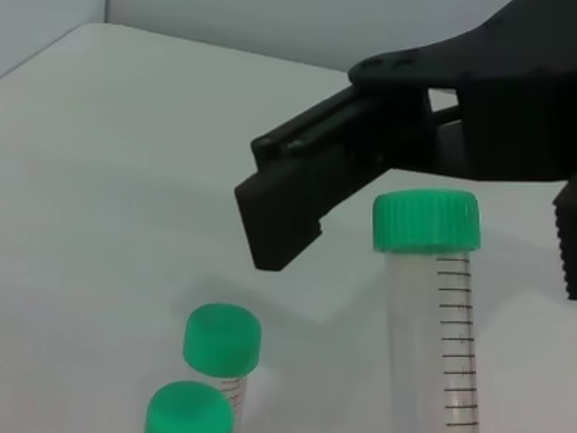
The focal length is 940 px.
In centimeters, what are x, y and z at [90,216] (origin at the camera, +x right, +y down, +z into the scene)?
(-10.9, 0.0, 51.7)

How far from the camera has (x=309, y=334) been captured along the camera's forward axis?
18.09 inches

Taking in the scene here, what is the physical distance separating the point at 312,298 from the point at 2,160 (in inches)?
8.23

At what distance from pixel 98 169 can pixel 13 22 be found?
0.513ft

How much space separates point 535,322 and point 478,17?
323mm

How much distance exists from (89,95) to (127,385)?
1.006 feet

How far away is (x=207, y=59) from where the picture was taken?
755mm

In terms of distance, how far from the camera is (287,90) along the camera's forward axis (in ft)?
2.372

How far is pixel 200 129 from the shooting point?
2.097ft

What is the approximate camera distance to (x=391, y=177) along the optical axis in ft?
2.040

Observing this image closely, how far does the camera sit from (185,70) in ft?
2.387

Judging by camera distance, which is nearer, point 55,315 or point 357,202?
point 55,315

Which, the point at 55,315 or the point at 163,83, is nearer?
the point at 55,315

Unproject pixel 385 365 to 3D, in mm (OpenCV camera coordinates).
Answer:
(45, 69, 450)

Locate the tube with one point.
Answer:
[433, 360]

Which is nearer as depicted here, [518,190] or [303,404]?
[303,404]

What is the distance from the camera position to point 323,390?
0.426m

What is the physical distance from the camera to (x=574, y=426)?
43.7 cm
